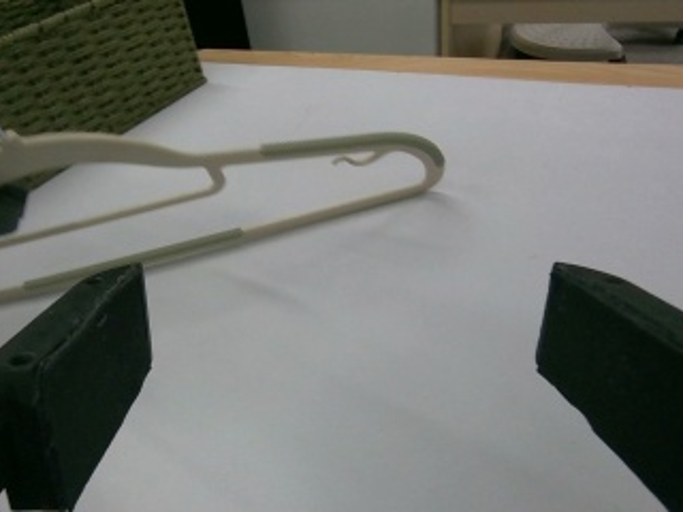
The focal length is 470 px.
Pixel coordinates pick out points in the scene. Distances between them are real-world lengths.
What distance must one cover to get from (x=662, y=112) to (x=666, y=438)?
0.35 meters

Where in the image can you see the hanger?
(278,154)

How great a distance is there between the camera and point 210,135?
0.43m

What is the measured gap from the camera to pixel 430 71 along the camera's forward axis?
0.51m

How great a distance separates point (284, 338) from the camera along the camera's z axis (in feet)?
0.78

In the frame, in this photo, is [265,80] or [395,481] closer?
[395,481]

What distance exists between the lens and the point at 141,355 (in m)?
0.09

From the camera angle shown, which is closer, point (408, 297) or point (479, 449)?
point (479, 449)

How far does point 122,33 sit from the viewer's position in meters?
0.43

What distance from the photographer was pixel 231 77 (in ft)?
1.76

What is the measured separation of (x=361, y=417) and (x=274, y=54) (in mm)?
551

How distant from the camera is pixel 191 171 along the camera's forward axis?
1.251 ft

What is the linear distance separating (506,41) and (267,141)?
178.1cm

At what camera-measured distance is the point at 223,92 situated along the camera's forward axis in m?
0.51

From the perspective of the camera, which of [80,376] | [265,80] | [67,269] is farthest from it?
[265,80]

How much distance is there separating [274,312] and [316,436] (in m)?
0.08

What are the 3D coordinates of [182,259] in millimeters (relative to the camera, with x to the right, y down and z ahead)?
(-104, 2, 295)

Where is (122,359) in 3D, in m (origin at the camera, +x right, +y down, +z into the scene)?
(-0.039, 0.019, 0.080)
